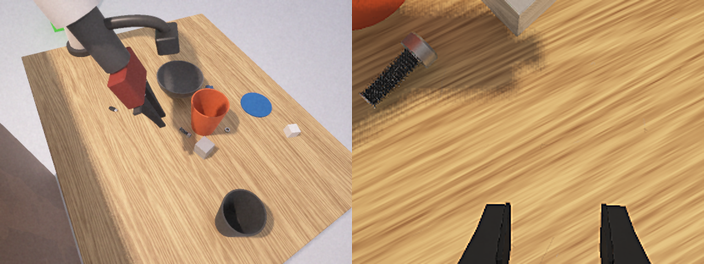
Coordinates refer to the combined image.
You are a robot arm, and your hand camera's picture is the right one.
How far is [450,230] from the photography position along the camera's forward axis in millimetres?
281

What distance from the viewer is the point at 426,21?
291 millimetres

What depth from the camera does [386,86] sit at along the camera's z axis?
276 mm

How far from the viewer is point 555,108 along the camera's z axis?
28.9cm

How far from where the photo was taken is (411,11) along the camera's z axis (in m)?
0.291
